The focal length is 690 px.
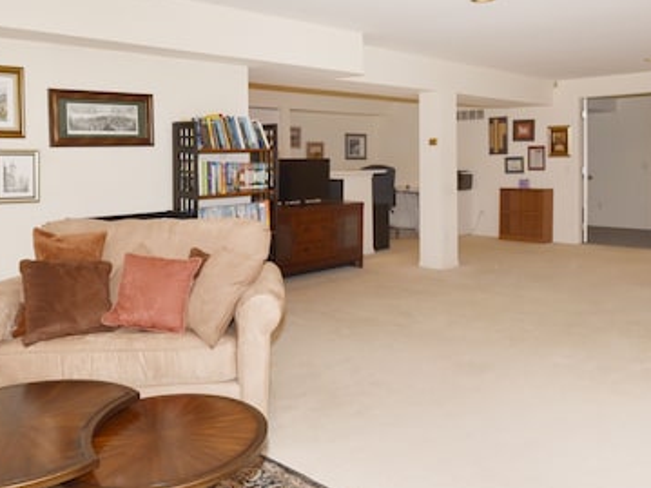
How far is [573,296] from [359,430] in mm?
3705

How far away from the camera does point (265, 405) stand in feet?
10.5

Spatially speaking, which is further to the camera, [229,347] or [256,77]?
[256,77]

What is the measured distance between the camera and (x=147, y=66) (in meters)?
5.24

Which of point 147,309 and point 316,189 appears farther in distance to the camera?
point 316,189

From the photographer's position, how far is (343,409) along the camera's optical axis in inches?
143

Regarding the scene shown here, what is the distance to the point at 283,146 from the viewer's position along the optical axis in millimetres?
11160

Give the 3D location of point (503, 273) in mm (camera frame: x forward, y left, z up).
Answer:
(7725, -2024, -330)

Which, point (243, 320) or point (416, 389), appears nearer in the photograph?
point (243, 320)

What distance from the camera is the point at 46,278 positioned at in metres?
3.43

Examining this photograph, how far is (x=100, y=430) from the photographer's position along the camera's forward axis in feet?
7.75

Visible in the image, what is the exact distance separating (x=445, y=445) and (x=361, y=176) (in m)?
6.35

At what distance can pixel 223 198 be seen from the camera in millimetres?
5778

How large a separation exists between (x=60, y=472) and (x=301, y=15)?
433 centimetres

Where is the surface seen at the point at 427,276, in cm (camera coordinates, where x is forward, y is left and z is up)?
(756, -113, -36)

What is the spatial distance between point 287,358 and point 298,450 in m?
1.48

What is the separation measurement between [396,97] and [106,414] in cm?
716

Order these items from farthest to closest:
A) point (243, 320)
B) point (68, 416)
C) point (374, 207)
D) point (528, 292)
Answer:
point (374, 207)
point (528, 292)
point (243, 320)
point (68, 416)

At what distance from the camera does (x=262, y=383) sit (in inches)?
125

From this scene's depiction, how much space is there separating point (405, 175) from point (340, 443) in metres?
9.61

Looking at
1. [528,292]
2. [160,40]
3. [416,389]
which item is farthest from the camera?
[528,292]

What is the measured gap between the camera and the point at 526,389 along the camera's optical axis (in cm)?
386

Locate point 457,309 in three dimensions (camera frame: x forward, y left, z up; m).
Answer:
(5.94, -1.15, -0.57)
